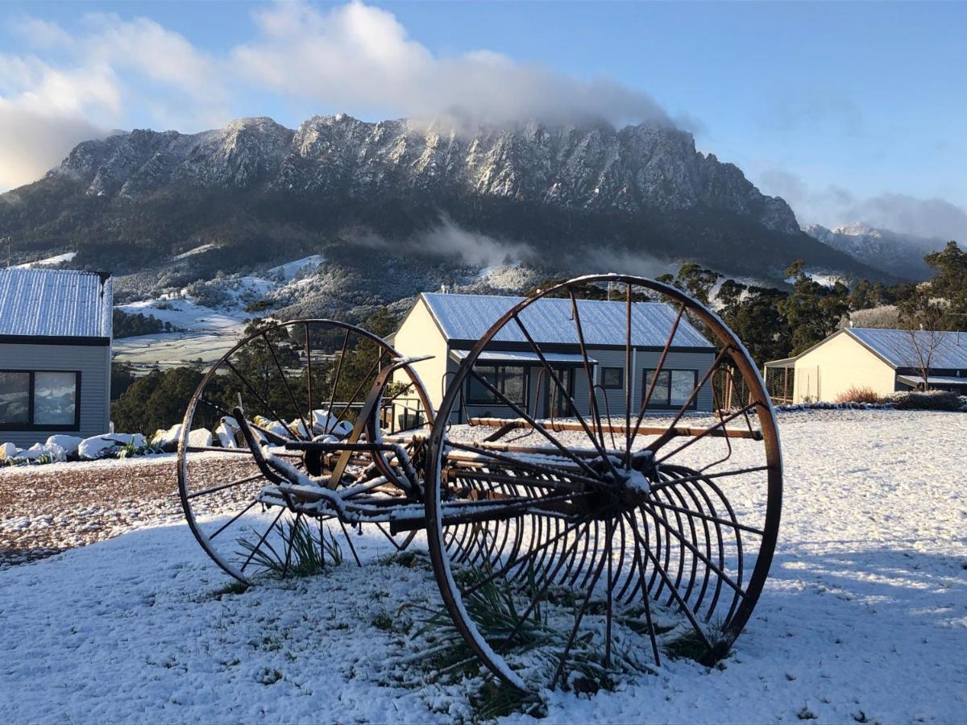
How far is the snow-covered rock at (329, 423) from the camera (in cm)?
652.0
